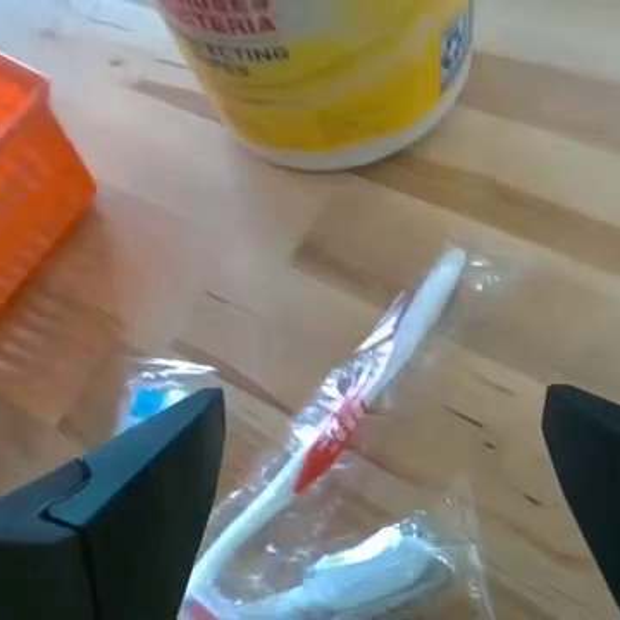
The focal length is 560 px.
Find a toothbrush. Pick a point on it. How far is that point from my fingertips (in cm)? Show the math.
Where the fingertips would meet: pixel (395, 404), depth ≈ 10.9 cm
Toothbrush: pixel (314, 458), depth ≈ 17.3 cm
Ahead = object depth - fingertip depth = 17.3 - 10.9 = 6.4 cm
Right of the fingertips ≈ -1.9 cm
Down from the fingertips ≈ 2.8 cm
Total distance = sqrt(ahead^2 + right^2 + down^2) = sqrt(6.4^2 + (-1.9)^2 + 2.8^2) = 7.2 cm
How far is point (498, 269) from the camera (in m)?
0.185
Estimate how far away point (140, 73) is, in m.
0.249
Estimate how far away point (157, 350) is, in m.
0.197
